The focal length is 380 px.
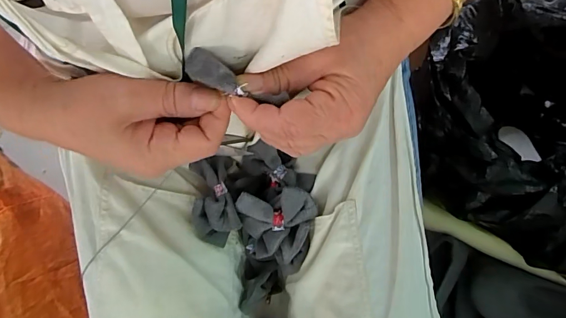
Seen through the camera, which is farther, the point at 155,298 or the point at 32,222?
the point at 32,222

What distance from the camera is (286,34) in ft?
0.670

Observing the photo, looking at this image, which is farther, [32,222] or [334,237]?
[32,222]

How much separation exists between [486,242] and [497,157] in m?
0.243

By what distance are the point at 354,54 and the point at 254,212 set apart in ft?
0.540

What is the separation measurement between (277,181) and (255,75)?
0.126 metres

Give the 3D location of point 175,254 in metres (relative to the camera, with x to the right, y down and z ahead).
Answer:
(-0.093, 0.083, 0.328)

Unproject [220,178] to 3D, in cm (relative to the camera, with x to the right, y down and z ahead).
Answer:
(-5.7, 1.7, 34.4)

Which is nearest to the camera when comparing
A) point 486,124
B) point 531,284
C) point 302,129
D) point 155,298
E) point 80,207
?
point 302,129

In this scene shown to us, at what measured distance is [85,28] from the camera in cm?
24.7

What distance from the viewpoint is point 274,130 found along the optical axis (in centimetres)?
23.9

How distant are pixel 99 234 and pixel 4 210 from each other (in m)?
0.277

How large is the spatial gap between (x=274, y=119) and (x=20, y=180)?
524 millimetres

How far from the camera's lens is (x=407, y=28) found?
24.9 centimetres

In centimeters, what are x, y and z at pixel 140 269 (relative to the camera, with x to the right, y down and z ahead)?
(-11.9, 9.3, 31.7)

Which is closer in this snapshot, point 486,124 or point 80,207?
point 80,207

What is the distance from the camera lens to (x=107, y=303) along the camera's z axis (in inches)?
12.63

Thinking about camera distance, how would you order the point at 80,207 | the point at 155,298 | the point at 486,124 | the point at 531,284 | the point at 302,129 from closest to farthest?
the point at 302,129, the point at 155,298, the point at 80,207, the point at 486,124, the point at 531,284

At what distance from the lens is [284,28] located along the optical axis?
0.201 m

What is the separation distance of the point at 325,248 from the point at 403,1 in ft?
0.680

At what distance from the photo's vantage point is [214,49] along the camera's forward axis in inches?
9.66

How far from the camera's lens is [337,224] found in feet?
1.095

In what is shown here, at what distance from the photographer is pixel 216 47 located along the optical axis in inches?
9.63
